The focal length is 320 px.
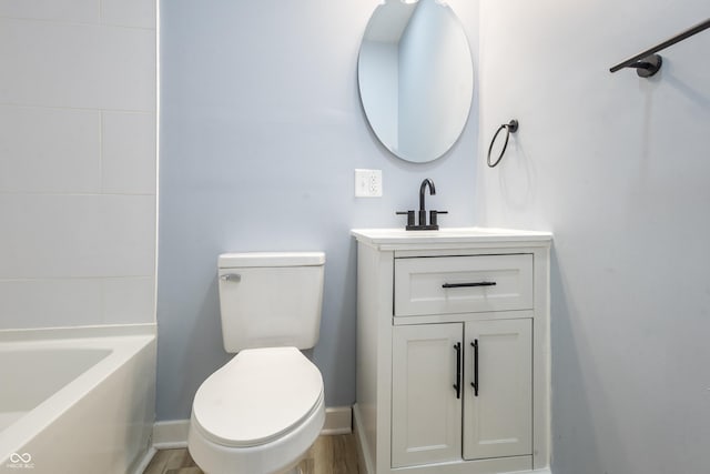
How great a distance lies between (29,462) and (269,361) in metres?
0.55

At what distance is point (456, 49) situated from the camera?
1436mm

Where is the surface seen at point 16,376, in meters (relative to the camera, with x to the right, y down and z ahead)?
(-1.18, 0.49, 1.11)

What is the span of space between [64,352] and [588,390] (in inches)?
67.5

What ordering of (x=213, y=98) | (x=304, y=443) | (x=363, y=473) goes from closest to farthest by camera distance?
(x=304, y=443) → (x=363, y=473) → (x=213, y=98)

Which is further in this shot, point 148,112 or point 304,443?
point 148,112

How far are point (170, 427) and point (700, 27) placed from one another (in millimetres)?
1883

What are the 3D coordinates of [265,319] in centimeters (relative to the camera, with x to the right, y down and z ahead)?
(-33, 31, 119)

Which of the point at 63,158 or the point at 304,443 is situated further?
the point at 63,158

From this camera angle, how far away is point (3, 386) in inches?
42.9

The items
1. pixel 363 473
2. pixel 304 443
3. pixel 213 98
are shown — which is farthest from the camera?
pixel 213 98

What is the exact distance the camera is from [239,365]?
1.00m

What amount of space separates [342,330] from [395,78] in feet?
3.66

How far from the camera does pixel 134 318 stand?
1.24 metres

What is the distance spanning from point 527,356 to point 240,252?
1.10 meters

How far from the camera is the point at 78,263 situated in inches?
47.6

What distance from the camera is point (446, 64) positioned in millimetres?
1432

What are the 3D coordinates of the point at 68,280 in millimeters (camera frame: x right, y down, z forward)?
(-1086, 164, 1203)

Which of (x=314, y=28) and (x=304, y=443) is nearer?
(x=304, y=443)

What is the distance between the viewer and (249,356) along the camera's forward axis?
1.07m

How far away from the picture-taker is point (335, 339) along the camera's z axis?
4.50ft

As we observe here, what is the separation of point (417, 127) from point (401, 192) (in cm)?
30

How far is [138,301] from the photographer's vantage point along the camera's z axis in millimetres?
1246
